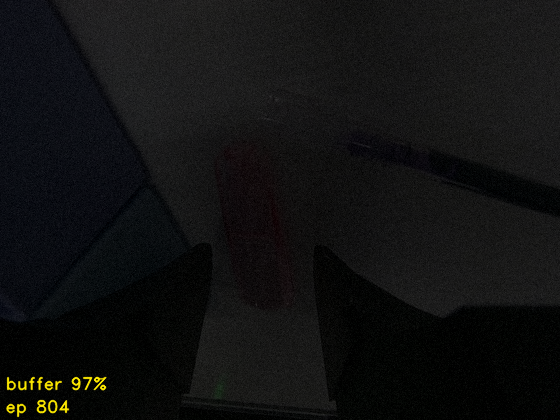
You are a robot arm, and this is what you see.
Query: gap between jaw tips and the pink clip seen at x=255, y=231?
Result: 0.013m
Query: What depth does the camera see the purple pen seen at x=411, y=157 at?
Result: 0.115m
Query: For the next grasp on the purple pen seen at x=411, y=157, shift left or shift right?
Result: right
